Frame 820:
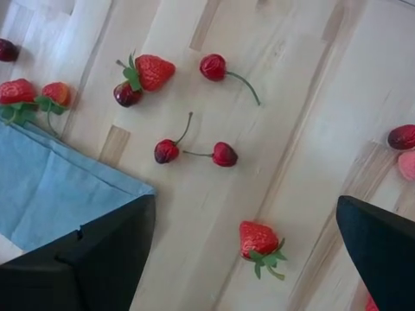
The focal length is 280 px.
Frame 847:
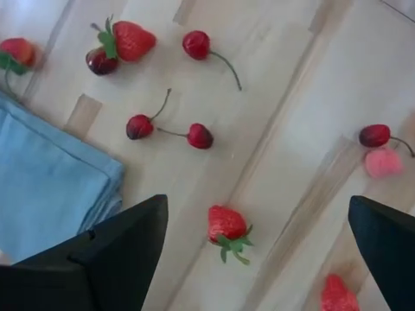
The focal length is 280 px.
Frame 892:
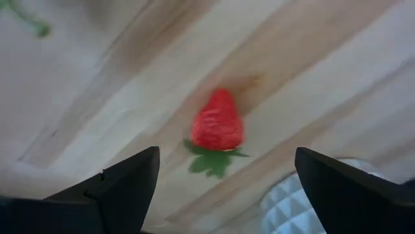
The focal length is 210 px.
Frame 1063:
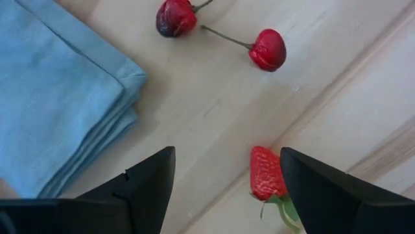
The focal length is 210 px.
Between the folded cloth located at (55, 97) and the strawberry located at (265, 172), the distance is 14 centimeters.
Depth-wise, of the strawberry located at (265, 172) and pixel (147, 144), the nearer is the strawberry located at (265, 172).
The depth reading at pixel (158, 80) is 14 centimeters.
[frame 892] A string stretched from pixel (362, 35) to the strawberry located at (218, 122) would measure 9 centimeters.
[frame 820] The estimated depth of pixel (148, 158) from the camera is 27 centimeters.
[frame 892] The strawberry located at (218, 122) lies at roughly 11 centimeters from the camera.
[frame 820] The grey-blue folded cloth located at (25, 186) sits 30 centimeters from the camera.
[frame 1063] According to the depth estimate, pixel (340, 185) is 7 centimeters from the camera.
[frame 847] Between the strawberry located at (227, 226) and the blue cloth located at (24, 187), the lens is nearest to the strawberry.
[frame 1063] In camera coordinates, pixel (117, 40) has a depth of 13 centimeters.
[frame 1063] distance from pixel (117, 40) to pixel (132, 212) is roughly 11 centimeters
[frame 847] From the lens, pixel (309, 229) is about 24 centimeters away.
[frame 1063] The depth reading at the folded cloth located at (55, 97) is 13 centimeters.
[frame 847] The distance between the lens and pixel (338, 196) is 23 centimeters.
